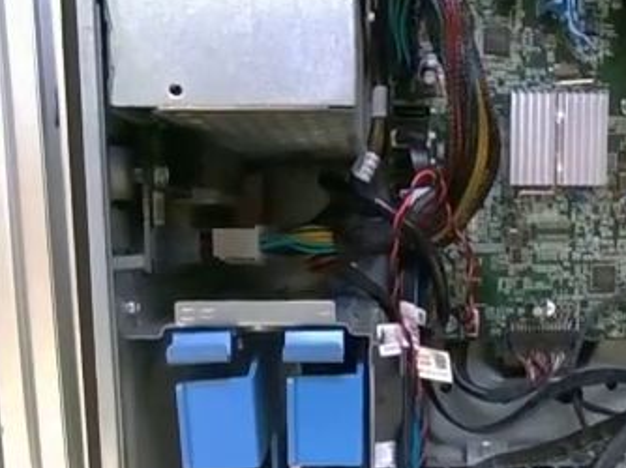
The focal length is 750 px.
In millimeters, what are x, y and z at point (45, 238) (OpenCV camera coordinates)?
(-124, 3, 368)

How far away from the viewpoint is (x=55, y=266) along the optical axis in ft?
1.208

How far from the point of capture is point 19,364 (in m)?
0.367

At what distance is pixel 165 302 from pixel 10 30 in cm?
20.4

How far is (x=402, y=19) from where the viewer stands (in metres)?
0.305

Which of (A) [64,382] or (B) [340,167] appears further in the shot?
(A) [64,382]

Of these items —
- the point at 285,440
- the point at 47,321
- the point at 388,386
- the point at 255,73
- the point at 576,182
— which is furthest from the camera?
the point at 47,321

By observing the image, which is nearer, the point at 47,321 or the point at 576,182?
the point at 576,182

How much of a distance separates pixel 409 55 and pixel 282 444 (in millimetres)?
175

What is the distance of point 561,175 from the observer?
326 millimetres

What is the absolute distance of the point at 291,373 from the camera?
208 mm

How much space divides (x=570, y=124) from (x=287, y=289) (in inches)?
5.81

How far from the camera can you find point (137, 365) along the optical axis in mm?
220

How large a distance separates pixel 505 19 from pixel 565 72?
3.5cm

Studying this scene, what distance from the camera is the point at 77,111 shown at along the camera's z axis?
197 millimetres

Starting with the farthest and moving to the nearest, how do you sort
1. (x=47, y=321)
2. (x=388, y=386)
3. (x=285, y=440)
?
1. (x=47, y=321)
2. (x=388, y=386)
3. (x=285, y=440)

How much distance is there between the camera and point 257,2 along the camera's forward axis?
7.76 inches

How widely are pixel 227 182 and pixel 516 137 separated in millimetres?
129

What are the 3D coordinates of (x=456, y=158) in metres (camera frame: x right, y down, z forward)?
(0.053, -0.028, 0.274)

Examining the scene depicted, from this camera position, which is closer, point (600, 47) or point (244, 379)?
point (244, 379)

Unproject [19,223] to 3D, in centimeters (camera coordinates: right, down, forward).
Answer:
(-13.6, -0.4, 36.8)

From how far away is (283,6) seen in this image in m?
0.197
